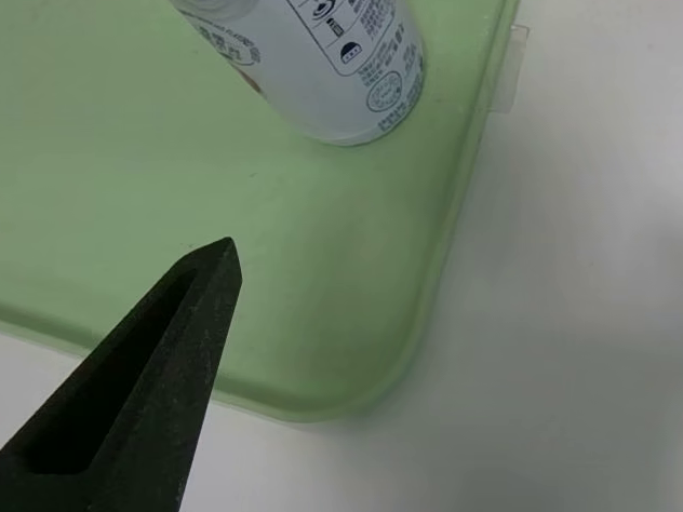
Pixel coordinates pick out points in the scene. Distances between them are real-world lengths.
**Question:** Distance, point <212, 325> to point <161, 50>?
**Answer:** It comes to 7.1 in.

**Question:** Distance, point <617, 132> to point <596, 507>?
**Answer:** It comes to 4.3 in.

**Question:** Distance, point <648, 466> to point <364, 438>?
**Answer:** It comes to 3.2 in.

